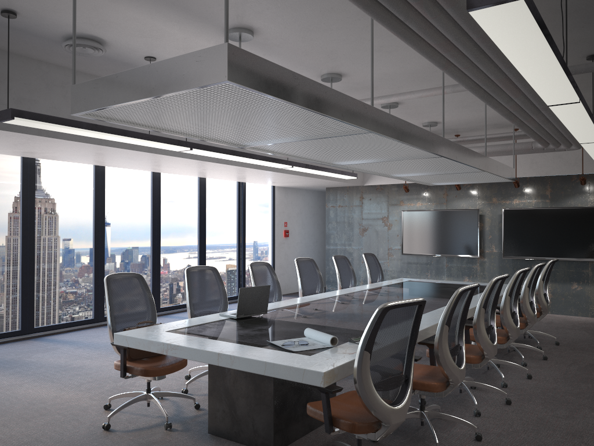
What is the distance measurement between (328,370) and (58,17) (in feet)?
12.2

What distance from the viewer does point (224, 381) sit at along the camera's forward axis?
3804mm

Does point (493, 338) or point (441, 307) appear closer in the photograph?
point (493, 338)

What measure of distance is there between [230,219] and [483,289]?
5.64 m

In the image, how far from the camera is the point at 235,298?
35.9ft

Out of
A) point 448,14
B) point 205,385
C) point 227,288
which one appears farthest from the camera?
point 227,288

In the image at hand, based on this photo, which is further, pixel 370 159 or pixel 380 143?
pixel 370 159

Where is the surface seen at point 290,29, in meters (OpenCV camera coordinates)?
(-0.05, -1.74, 4.64)

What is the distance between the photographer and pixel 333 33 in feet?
15.6

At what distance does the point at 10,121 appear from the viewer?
14.1 feet

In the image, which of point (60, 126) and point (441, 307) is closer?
point (60, 126)

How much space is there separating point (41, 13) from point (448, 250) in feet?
27.4

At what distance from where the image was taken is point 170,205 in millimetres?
9507

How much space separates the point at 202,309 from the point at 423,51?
3.22 m

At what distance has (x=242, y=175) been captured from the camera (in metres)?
9.41

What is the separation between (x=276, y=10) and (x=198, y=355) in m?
2.80

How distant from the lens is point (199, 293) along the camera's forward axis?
523 cm

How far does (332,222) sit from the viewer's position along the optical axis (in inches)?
477

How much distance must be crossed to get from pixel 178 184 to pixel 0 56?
4669 millimetres

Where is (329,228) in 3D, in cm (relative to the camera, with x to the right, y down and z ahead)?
(77, 13, 1214)

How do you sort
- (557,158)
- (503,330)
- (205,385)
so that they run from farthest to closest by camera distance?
1. (557,158)
2. (503,330)
3. (205,385)

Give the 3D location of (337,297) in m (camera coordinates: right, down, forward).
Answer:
(0.48, 0.88, 6.06)

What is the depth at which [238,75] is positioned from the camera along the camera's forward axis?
2643 mm
